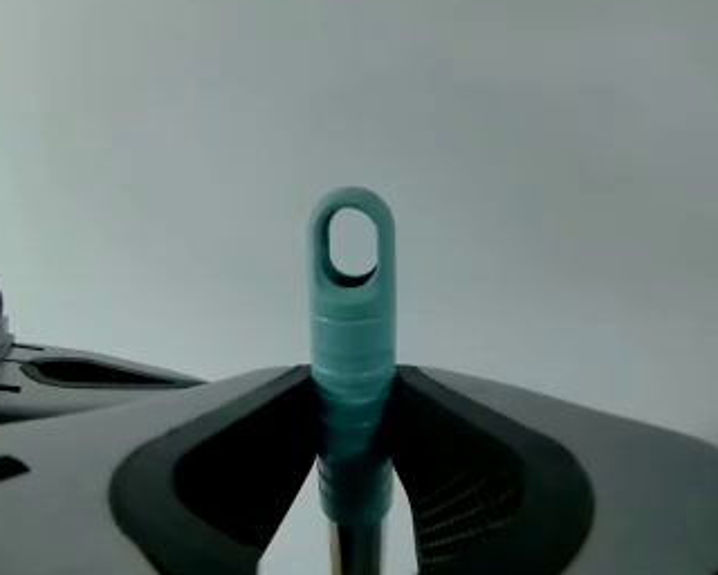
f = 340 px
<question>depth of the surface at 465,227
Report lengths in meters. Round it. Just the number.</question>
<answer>0.30</answer>
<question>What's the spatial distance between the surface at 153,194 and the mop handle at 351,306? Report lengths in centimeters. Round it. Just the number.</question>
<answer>38</answer>
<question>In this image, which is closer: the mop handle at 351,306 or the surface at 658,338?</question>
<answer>mop handle at 351,306</answer>
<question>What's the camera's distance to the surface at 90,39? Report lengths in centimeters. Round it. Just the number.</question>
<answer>33</answer>
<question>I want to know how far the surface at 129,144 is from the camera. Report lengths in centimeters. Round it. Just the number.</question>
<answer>35</answer>
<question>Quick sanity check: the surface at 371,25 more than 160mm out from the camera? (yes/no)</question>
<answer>yes</answer>
